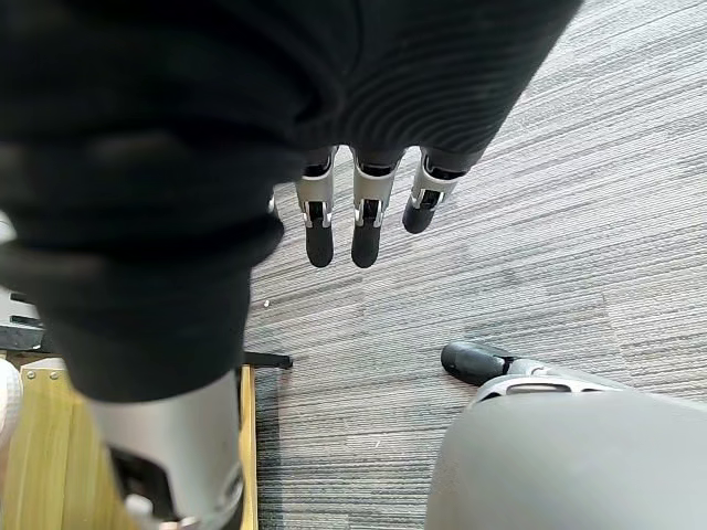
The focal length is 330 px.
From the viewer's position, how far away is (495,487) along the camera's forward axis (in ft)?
0.308

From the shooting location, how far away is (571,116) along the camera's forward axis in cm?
56.2

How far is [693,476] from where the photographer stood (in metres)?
0.080

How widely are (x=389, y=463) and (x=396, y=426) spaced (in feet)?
0.196

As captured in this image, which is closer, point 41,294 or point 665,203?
point 41,294

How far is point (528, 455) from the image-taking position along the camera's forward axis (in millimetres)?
96

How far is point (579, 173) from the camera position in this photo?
53.7 centimetres

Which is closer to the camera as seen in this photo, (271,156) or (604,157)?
(271,156)

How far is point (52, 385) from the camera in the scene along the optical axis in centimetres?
34.4

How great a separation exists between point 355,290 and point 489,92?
0.615 meters

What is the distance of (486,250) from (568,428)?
514mm

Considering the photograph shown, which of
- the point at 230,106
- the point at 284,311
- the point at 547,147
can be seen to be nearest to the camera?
the point at 230,106

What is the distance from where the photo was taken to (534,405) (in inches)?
4.67

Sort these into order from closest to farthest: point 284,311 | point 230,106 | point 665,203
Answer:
point 230,106
point 665,203
point 284,311

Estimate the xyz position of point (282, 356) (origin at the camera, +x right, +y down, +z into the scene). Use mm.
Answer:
(-125, 159, 677)

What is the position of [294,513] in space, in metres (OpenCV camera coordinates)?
(-0.092, 0.440, 0.622)

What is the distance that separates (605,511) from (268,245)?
94 millimetres

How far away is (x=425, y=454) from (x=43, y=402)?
0.509 meters

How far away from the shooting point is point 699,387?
417mm

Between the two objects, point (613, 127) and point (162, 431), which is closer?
point (162, 431)

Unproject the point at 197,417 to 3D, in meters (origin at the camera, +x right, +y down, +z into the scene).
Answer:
(-0.024, 0.023, 0.055)

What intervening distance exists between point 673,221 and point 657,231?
23mm

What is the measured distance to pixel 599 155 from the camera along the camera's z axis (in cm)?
52.9
